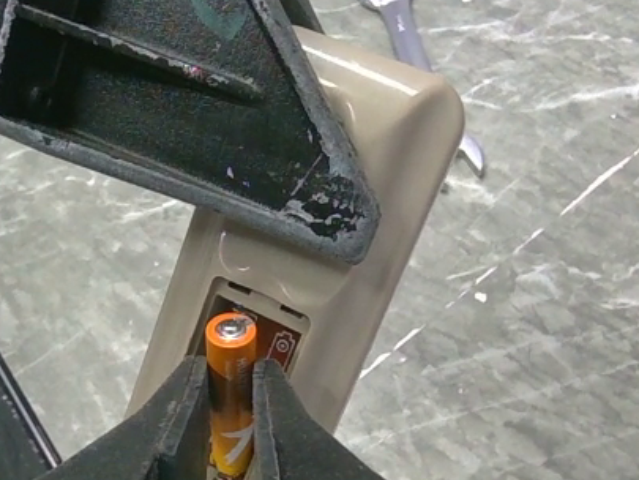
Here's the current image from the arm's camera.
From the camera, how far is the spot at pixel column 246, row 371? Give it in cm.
13.7cm.

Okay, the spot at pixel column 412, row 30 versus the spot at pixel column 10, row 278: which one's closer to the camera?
The spot at pixel column 10, row 278.

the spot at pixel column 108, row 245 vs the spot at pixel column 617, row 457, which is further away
The spot at pixel column 108, row 245.

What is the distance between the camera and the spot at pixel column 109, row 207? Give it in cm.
48.3cm.

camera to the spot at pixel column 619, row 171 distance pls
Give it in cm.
45.3cm.

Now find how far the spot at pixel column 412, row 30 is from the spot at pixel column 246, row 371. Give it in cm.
44.4cm.

